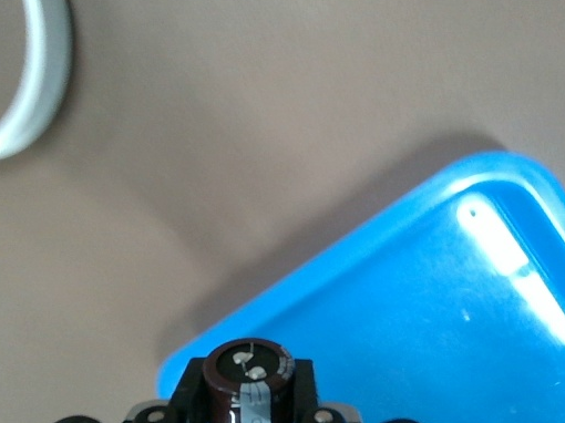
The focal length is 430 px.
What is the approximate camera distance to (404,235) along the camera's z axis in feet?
0.818

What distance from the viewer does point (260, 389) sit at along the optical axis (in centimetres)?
12.6

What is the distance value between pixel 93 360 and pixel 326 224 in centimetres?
19.8

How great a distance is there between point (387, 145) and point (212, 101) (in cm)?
10.3

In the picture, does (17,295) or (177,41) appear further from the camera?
(17,295)

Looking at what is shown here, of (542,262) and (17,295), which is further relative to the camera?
(17,295)

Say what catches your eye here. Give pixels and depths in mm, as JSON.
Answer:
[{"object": "capacitor", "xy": [248, 409], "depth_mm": 126}]

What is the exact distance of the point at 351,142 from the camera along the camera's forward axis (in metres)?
0.245

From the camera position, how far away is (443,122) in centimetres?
23.6

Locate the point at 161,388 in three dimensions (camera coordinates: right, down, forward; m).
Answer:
(-0.078, 0.114, 0.269)

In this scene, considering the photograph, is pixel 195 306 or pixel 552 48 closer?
pixel 552 48

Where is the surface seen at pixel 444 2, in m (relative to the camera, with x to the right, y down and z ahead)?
(0.082, -0.106, 0.223)

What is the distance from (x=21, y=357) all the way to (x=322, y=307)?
231 mm

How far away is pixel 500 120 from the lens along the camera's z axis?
0.232 metres

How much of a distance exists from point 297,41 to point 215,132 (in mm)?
68

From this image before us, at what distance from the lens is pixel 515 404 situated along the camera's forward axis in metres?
0.264

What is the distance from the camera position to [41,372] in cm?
31.3

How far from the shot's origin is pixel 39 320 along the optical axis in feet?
0.992
